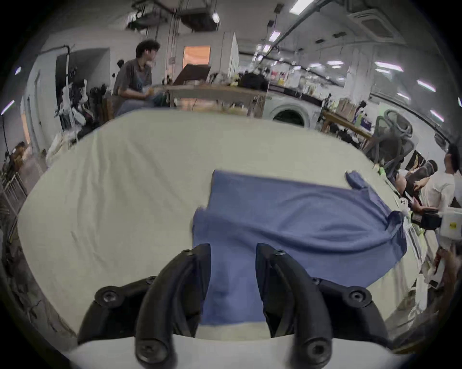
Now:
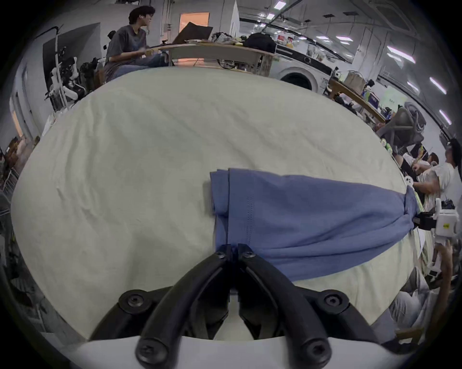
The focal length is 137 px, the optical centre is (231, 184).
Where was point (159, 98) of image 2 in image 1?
[155, 154]
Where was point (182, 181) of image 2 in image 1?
[170, 241]
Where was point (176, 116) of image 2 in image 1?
[169, 178]
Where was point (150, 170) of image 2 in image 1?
[147, 230]
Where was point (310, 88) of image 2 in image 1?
[303, 123]
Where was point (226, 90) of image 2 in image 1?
[215, 145]
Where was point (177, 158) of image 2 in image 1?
[167, 222]
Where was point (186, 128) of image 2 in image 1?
[175, 192]
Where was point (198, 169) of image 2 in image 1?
[182, 232]
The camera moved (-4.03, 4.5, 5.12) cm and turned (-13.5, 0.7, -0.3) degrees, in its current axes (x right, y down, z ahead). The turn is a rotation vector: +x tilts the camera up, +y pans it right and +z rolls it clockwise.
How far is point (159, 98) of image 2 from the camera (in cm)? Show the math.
Same point in image 1: (155, 154)
Lens distortion: too large to triangulate
Estimated depth ≈ 25.6 cm
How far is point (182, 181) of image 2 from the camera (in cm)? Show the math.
Same point in image 1: (170, 241)
Lens distortion: too large to triangulate
Estimated depth ≈ 14.7 cm
